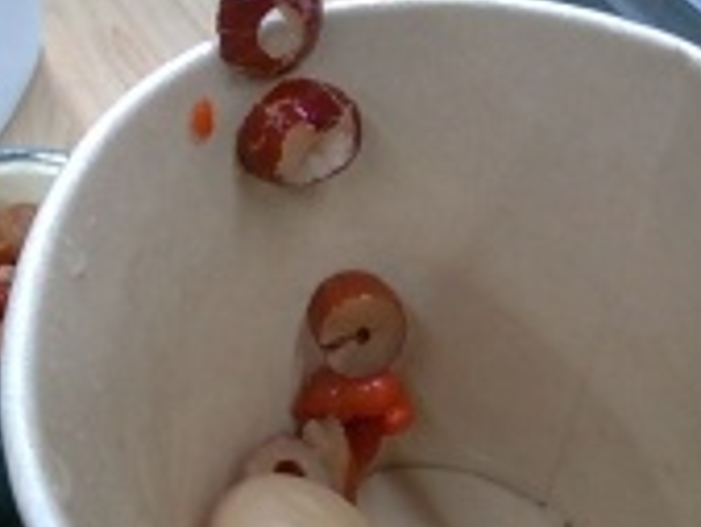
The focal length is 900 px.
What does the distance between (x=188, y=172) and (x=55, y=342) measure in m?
0.026

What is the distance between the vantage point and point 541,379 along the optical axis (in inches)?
5.57

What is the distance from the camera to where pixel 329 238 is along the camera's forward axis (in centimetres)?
12.8

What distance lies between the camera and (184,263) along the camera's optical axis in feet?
0.336

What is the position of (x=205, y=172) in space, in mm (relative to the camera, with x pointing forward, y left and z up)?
(99, 16, 10)

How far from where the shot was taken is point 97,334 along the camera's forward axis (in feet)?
0.282

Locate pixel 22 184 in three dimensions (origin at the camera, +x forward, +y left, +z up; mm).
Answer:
(279, 102, 24)

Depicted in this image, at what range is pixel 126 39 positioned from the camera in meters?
0.524

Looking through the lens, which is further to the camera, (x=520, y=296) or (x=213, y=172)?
(x=520, y=296)

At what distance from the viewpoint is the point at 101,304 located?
0.086 meters

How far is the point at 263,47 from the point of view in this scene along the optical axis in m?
0.094

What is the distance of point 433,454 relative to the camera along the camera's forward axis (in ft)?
0.536

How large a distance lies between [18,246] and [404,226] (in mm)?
178

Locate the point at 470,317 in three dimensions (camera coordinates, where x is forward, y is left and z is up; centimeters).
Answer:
(14.1, -1.9, -0.8)

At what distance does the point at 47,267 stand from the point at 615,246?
6.9 centimetres

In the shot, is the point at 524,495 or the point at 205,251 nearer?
the point at 205,251

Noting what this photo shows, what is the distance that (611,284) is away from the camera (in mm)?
118

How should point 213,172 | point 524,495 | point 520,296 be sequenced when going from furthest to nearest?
point 524,495 > point 520,296 > point 213,172

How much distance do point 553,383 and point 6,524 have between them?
89 millimetres

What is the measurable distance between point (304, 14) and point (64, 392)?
4.5 cm

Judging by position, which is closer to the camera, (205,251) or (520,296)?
(205,251)

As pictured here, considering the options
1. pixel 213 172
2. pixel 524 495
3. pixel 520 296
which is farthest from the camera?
pixel 524 495

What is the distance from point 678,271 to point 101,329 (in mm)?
64
